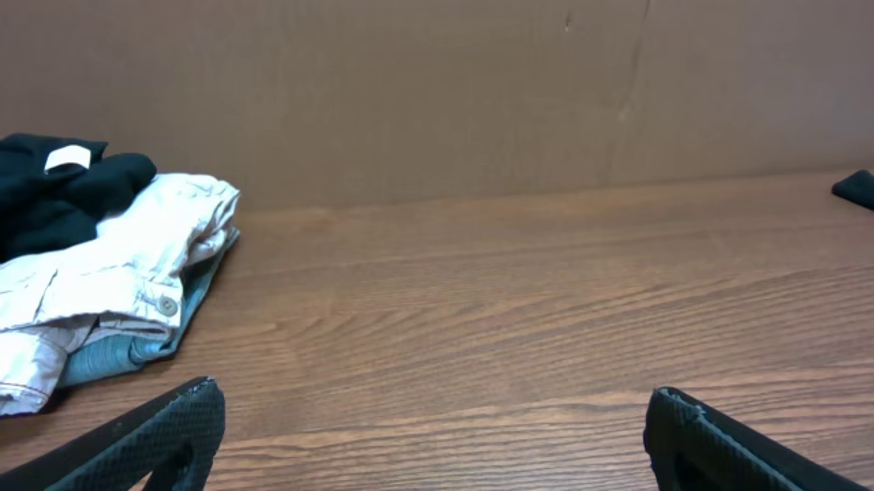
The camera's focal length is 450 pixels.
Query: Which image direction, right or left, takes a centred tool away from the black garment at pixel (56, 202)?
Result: right
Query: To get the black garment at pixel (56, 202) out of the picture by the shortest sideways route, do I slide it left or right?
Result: left
